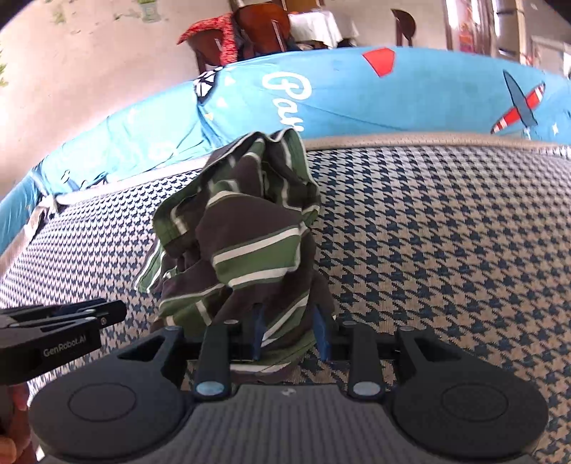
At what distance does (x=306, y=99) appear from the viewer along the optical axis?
16.54 inches

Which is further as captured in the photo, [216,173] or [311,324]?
[216,173]

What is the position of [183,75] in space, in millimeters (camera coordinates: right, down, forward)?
(-762, -1260, 1535)

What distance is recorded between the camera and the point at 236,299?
17.1 cm

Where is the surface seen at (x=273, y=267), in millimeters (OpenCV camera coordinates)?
(-9, 13, 177)

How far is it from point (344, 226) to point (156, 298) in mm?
245

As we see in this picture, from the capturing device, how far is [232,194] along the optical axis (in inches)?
7.98

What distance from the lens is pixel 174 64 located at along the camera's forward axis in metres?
1.435

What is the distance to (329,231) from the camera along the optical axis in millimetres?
304

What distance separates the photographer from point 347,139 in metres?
0.431

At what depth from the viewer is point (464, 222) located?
0.266 meters

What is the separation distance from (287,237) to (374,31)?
9.299ft

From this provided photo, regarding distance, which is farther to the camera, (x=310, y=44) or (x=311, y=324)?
(x=310, y=44)

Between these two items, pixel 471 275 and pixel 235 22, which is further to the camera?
pixel 235 22

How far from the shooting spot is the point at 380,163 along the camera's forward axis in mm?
372

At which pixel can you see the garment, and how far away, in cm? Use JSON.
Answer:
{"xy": [246, 232], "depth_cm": 19.3}

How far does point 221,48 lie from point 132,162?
1.246m

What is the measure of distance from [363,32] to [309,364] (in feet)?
9.672
